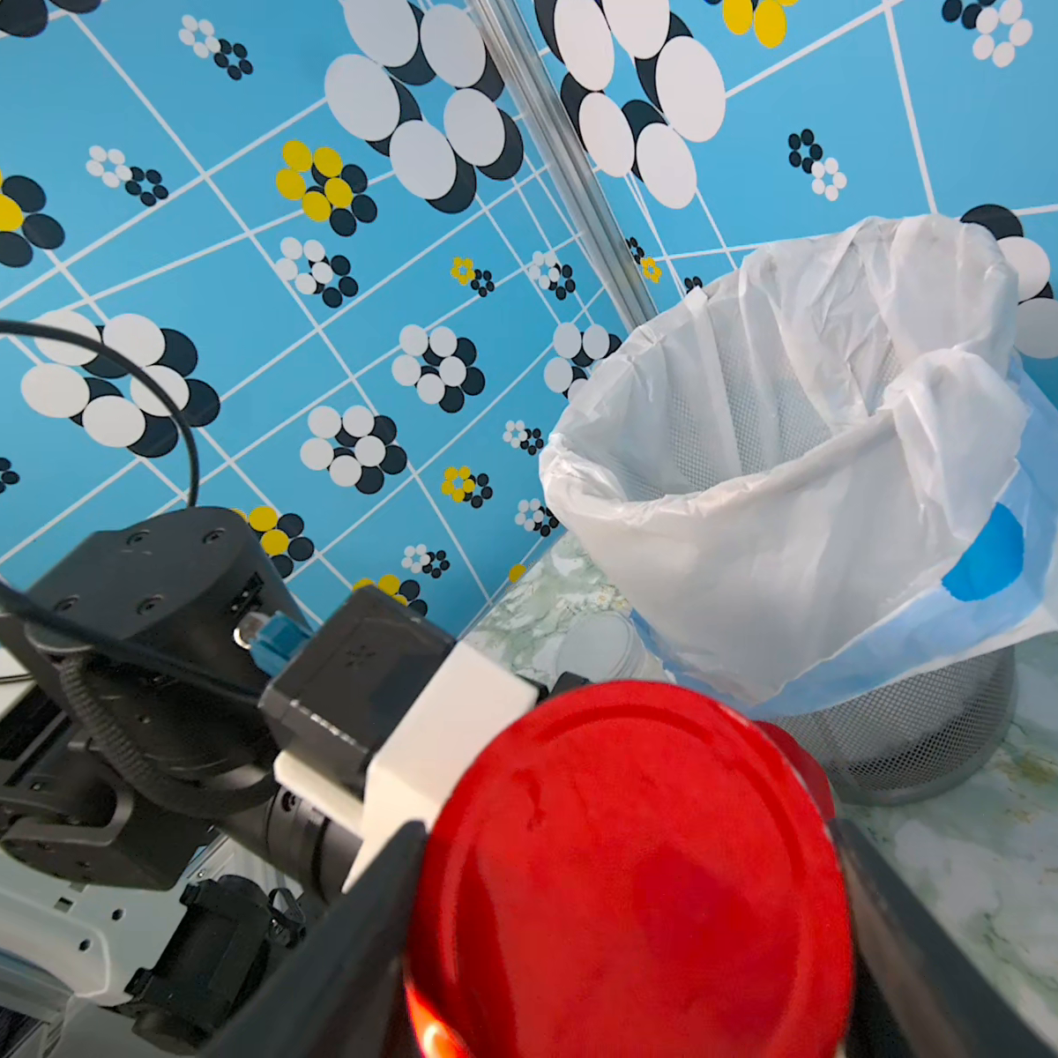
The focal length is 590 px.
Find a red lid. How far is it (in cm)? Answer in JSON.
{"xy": [631, 916], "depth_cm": 7.9}
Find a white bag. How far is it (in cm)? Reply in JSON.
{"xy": [743, 490], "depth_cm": 22.5}
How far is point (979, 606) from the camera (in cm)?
18.9
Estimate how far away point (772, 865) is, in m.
0.080
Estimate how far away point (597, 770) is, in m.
0.088
